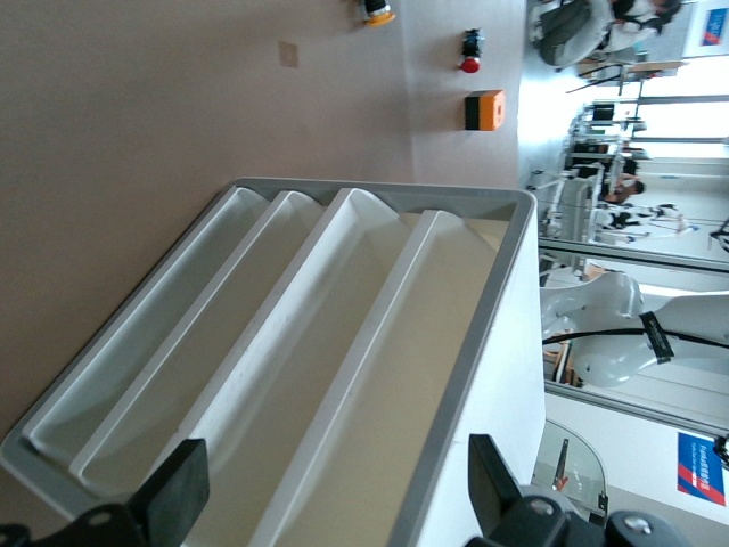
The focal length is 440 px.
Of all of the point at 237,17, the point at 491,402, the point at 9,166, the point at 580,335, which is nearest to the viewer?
the point at 491,402

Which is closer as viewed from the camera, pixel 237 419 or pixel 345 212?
pixel 237 419

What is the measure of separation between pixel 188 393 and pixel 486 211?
0.246 metres

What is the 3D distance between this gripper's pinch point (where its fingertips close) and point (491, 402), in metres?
0.123

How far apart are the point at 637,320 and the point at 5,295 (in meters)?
0.804

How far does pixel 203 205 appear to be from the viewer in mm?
407

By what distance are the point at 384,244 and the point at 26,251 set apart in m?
0.250

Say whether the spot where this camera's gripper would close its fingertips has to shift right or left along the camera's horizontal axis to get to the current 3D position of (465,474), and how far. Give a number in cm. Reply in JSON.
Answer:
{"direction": "right", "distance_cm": 5.9}

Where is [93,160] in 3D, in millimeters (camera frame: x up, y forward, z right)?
(86, 318, -199)

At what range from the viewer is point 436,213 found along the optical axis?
312mm

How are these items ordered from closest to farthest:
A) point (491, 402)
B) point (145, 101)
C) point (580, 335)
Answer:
point (491, 402) → point (145, 101) → point (580, 335)

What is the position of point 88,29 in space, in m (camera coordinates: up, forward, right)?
(0.171, 0.301, -0.192)

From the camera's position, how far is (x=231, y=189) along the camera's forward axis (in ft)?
1.353

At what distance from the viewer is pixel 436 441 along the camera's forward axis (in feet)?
0.666

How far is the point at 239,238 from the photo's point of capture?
0.404 metres

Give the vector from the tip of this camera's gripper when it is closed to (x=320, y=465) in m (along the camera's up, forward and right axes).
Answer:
(-0.034, 0.061, -0.014)

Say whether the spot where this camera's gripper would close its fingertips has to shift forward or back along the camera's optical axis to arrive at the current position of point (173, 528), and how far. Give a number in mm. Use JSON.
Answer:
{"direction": "back", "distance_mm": 41}

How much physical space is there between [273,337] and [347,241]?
99 mm

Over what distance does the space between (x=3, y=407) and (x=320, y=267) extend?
9.11 inches

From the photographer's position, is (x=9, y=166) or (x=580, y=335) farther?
(x=580, y=335)

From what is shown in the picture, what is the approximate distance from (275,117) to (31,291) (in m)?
0.279

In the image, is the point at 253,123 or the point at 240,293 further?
the point at 253,123

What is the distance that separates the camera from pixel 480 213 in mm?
308

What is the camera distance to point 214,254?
0.392m

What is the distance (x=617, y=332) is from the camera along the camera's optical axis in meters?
0.728

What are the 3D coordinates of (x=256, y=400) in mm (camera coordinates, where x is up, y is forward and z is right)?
(-78, 283, -71)

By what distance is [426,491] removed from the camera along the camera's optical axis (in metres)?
0.190
